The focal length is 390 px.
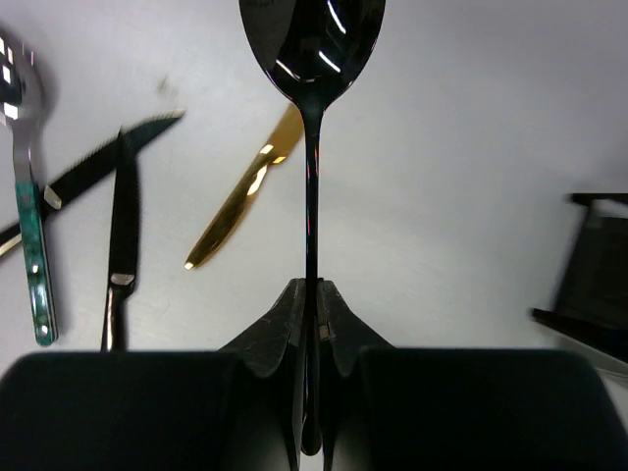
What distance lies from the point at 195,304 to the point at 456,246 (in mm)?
213

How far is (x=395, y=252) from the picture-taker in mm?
310

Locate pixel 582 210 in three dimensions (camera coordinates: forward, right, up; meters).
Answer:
(0.319, 0.227, 0.020)

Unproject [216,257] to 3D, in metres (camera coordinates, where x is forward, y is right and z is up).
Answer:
(0.292, -0.071, -0.018)

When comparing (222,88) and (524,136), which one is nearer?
(222,88)

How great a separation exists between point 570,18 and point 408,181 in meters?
0.19

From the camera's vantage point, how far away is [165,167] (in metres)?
0.28

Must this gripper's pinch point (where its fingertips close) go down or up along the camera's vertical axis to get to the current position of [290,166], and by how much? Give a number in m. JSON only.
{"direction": "up", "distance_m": 0.072}

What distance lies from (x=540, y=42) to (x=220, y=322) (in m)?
0.34

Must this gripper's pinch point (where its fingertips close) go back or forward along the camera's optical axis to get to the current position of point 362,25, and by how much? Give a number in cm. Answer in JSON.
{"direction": "back", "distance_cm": 4.0}

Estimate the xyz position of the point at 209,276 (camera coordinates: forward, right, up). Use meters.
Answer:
(0.293, -0.077, -0.032)

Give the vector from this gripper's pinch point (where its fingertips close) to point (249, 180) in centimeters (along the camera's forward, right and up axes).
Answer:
(14.0, -4.5, 6.1)

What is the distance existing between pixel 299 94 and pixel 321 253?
19.3 cm

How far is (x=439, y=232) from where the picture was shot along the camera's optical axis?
0.31 meters

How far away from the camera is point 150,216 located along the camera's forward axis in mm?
283

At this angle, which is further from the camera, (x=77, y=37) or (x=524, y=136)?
(x=524, y=136)

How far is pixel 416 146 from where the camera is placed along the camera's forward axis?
0.30 m

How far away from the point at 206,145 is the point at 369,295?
0.559ft

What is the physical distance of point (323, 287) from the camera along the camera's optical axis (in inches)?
5.24

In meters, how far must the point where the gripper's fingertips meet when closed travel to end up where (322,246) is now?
0.15

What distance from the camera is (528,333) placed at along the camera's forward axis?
1.088 ft

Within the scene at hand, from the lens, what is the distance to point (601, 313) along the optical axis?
27.1 centimetres

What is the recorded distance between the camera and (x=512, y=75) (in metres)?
0.31

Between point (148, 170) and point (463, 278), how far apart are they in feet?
0.86

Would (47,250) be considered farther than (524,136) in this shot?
No
